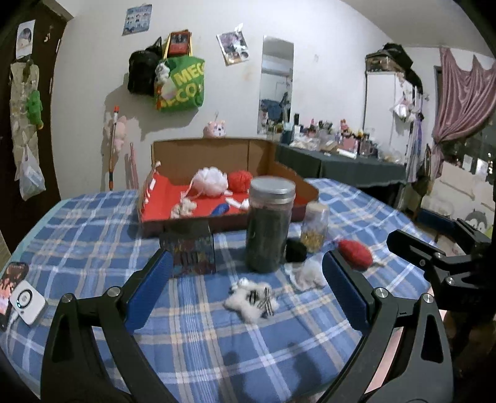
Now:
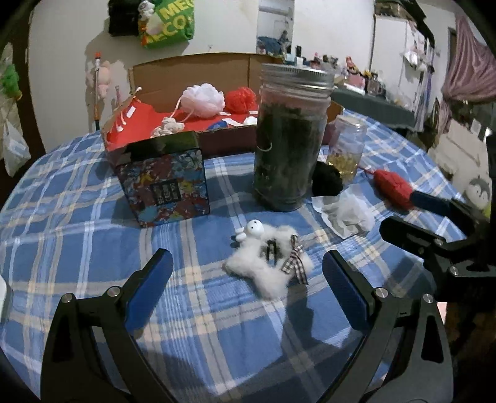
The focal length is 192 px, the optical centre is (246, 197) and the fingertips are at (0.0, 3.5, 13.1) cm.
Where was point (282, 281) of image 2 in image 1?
[258, 313]
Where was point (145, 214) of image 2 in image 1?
[174, 271]
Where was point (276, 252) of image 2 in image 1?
[255, 297]
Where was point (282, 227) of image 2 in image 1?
[260, 283]
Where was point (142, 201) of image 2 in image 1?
[174, 262]
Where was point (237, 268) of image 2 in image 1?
[231, 305]
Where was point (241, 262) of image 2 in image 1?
[234, 301]
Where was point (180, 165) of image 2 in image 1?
[199, 243]
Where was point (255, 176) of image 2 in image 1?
[246, 250]
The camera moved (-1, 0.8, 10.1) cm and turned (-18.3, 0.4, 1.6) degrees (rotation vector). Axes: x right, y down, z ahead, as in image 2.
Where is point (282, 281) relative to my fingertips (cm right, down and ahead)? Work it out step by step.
In image 1: (258, 313)
Lens distortion: too large to triangulate
Depth ≈ 11.9 cm
Right of the camera ≈ 2.5 cm
Down from the camera ≈ 5.6 cm
From the fingertips = (right, down, depth) - fingertips = (2.5, 5.6, 11.9) - (0.0, 3.5, 13.1) = (2.5, 2.1, -1.2) cm
Is that point where the fingertips would close? maybe
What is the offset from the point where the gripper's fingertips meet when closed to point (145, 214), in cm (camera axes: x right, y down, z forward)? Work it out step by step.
In image 1: (174, 271)
Lens distortion: large, but it has little effect on this depth
Without the rotation = (174, 271) rotated by (18.3, -0.4, -1.6) degrees = (179, 208)
Disparity in x = 179 - 145 = 34 px
Pixels from centre = 179 - 246 = -67 px
Depth = (focal length × move right - pixels from centre × move ahead) / disparity = (192 × (-1) - (-67) × 10.1) / 34 = (-192 - (-676.7)) / 34 = 484.7 / 34 = 14.3 cm
Right of the camera ≈ -8.3 cm
Down from the camera ≈ 1.4 cm
From the fingertips = (right, down, depth) - fingertips = (-8.3, 1.4, 14.3) - (0.0, 3.5, 13.1) = (-8.3, -2.1, 1.2) cm
Is that point where the fingertips would close? no
